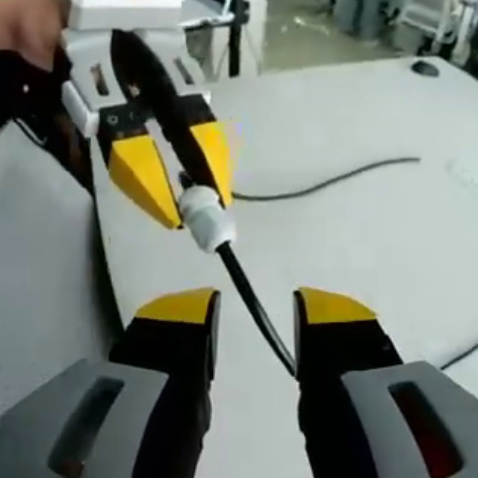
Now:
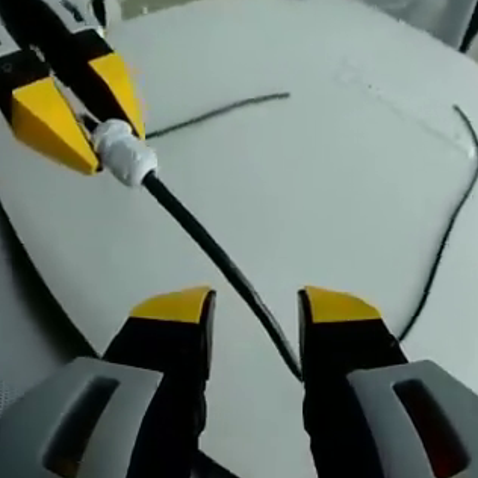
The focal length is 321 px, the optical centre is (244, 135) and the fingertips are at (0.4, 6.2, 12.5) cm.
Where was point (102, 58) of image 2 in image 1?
[203, 125]
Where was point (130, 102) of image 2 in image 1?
[223, 172]
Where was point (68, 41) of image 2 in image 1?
[174, 103]
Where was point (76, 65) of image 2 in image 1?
[178, 127]
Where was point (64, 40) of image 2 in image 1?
[170, 100]
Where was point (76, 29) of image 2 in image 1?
[184, 92]
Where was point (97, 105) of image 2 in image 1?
[192, 167]
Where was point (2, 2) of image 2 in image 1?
[116, 52]
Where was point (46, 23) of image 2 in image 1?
[155, 81]
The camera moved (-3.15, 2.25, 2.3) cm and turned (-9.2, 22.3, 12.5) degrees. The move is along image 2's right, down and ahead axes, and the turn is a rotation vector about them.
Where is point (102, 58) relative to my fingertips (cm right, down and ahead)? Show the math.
Same point in image 1: (203, 125)
Lens distortion: too large to triangulate
Depth by eye ≈ 14.1 cm
Right of the camera ≈ -6.9 cm
Down from the camera ≈ -3.7 cm
From the fingertips = (right, down, depth) - fingertips = (-6.9, -3.7, 14.1) - (0.4, 6.2, 12.5) = (-7.3, -9.9, 1.6) cm
Between the fingers? no
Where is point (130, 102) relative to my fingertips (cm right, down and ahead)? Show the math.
Same point in image 1: (223, 172)
Lens distortion: too large to triangulate
Depth by eye ≈ 13.7 cm
Right of the camera ≈ -5.1 cm
Down from the camera ≈ -1.5 cm
From the fingertips = (right, down, depth) - fingertips = (-5.1, -1.5, 13.7) - (0.4, 6.2, 12.5) = (-5.5, -7.7, 1.2) cm
Between the fingers? no
